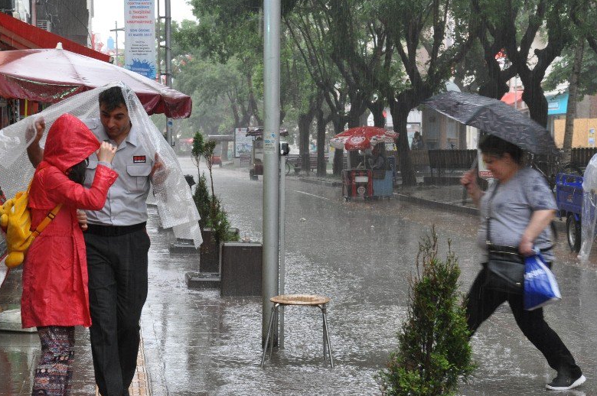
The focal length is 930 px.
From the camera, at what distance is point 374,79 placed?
100 feet

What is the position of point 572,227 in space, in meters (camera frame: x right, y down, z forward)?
(4.20, 0.45, 14.29)

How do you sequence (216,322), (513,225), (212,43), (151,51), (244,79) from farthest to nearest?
(244,79) > (212,43) > (151,51) > (216,322) > (513,225)

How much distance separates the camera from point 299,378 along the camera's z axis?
21.1 feet

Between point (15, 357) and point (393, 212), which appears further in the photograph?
point (393, 212)

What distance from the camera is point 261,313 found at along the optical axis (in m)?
8.86

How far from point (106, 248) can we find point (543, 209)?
2.83 meters

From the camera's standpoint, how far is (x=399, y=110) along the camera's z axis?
30.6 metres

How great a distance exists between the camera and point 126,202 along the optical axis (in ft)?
16.2

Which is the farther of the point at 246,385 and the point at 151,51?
the point at 151,51

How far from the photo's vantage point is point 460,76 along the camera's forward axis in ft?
121

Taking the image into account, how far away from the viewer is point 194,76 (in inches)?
2601

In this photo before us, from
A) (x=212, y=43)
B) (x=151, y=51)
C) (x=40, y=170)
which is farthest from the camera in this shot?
(x=212, y=43)

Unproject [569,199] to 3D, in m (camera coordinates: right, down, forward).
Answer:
(4.03, 0.02, 13.84)

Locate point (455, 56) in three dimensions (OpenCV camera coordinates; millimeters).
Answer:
(4897, -4443, 29060)

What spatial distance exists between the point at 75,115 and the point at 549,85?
35520mm

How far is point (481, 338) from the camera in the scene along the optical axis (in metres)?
7.93

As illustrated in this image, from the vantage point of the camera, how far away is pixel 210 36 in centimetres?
3864

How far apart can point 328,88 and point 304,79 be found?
8721 millimetres

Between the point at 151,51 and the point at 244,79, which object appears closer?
the point at 151,51

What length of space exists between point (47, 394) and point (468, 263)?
9.09 metres

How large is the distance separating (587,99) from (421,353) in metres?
49.8

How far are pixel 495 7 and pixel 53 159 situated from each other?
18.0m
